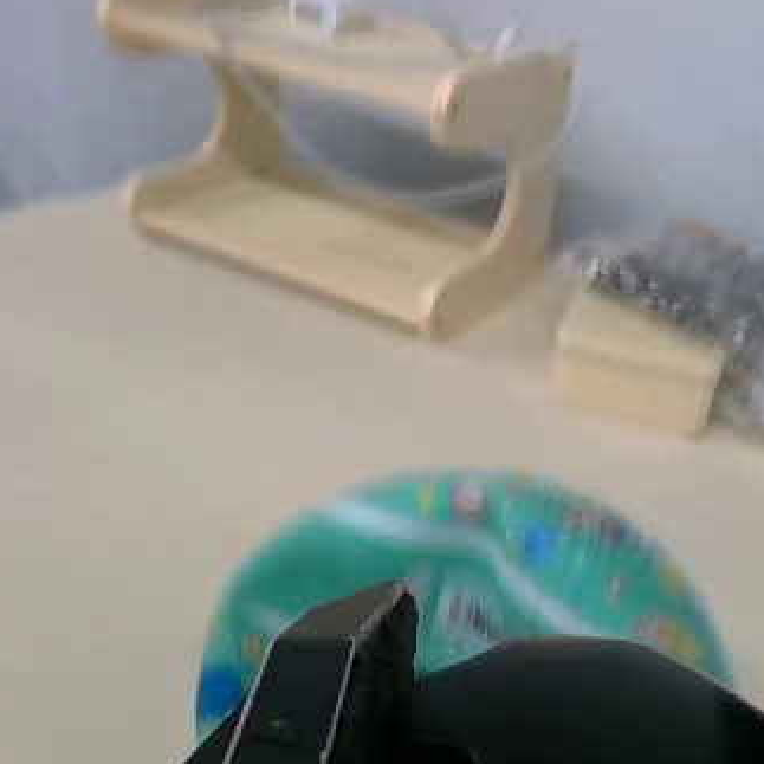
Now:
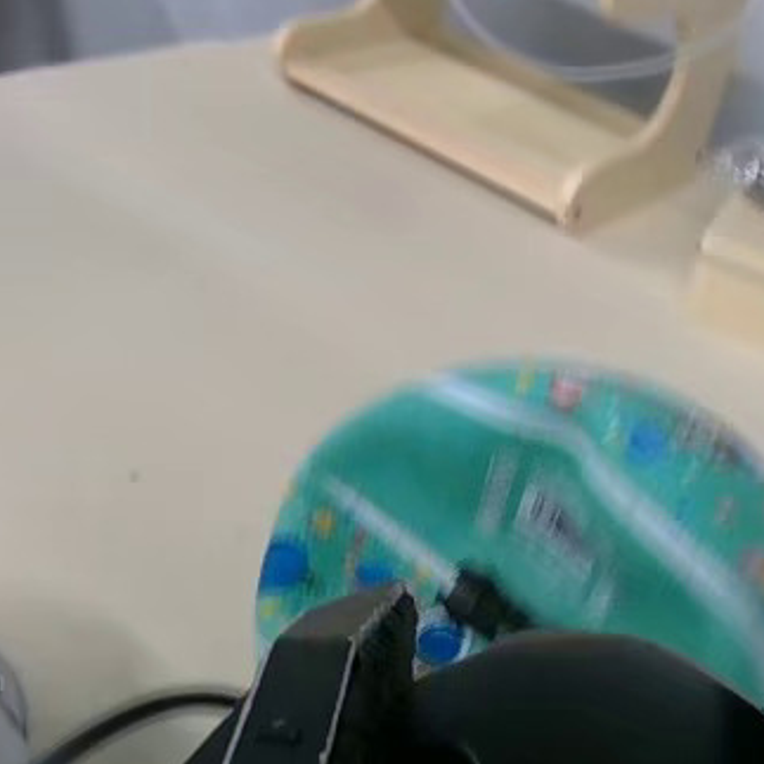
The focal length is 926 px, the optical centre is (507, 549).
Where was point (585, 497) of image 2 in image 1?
[498, 595]
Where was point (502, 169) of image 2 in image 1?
[362, 291]
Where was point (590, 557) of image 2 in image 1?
hidden
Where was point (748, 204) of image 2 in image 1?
[593, 297]
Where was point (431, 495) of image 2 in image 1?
hidden
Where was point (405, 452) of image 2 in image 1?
[322, 575]
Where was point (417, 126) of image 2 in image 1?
[275, 260]
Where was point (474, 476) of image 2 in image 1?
hidden
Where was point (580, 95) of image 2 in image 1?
[424, 215]
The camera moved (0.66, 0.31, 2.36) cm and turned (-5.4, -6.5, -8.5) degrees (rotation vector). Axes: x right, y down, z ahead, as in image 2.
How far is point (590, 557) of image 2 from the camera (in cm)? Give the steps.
Same point in image 1: hidden, so can't triangulate
Estimated depth ≈ 25.4 cm
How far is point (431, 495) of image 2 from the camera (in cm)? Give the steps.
Same point in image 1: hidden, so can't triangulate
Estimated depth ≈ 28.2 cm
